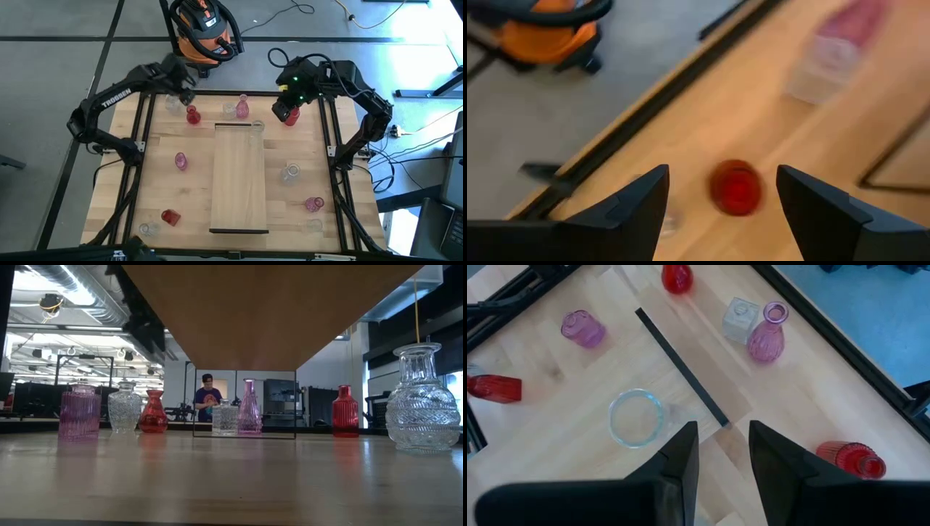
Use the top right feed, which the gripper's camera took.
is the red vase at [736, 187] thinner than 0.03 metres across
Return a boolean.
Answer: false
